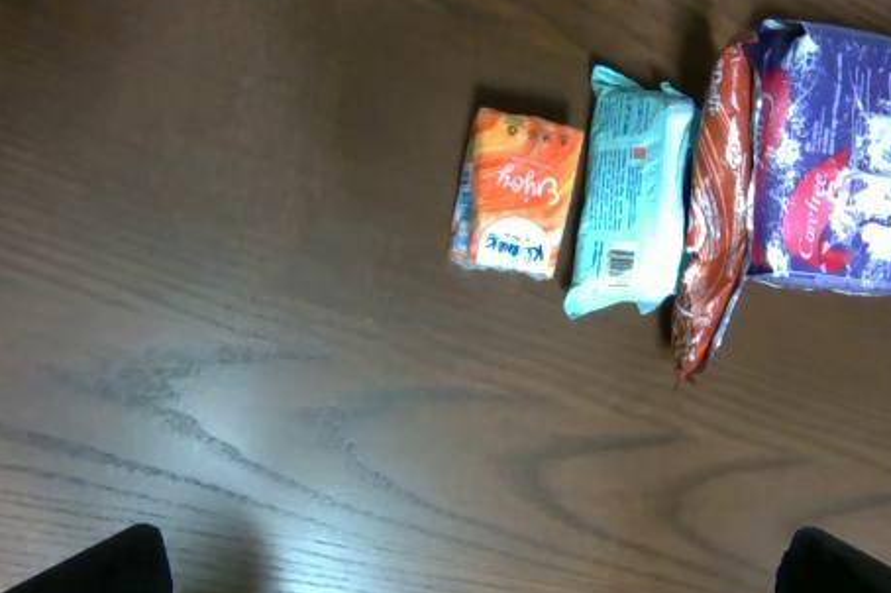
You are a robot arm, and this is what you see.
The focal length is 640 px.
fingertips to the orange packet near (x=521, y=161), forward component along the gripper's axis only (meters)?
0.237 meters
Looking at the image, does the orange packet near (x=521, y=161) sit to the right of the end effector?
yes
